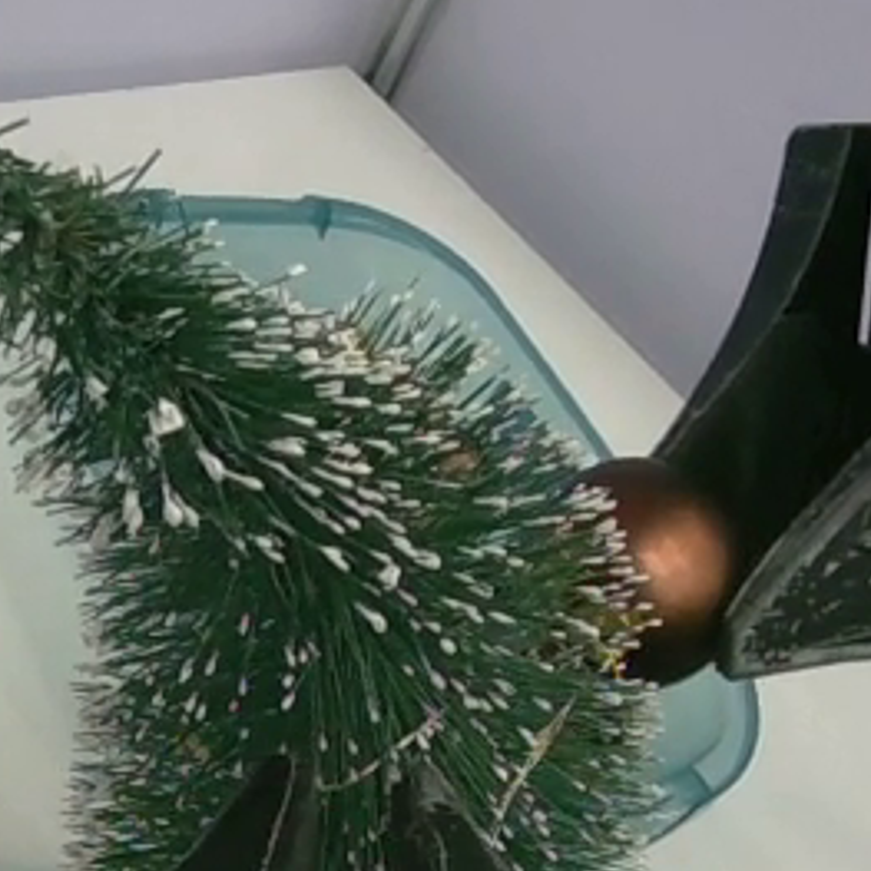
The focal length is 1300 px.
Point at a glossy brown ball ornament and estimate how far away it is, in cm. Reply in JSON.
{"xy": [677, 541], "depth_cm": 24.1}
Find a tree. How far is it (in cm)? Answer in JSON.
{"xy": [356, 567], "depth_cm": 13.8}
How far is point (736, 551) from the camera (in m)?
0.249
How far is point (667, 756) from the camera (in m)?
0.569
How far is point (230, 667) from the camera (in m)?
0.148
